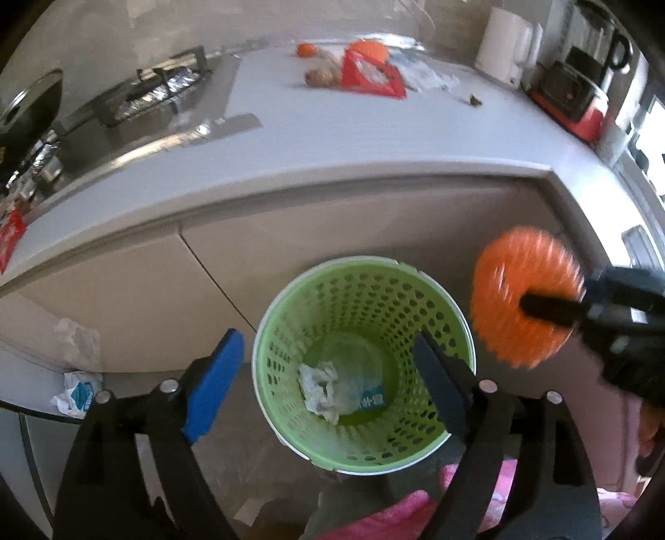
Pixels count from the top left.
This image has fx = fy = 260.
Estimate the distance from the camera to the green perforated basket at [453, 315]. (in cm) 29.6
How much greater is the camera distance to the spot at pixel [176, 359] than to the blue-printed wrapper at [371, 401], in cm? 22.9
The white counter at [373, 137] is how far from the camera, in cm? 21.7
What's the distance from my viewpoint to the red packet at [371, 76], in cm? 28.0
How far would I have to move to get from the spot at pixel [541, 238] to the red packet at [371, 76] in a straight line, in cm? 31.6
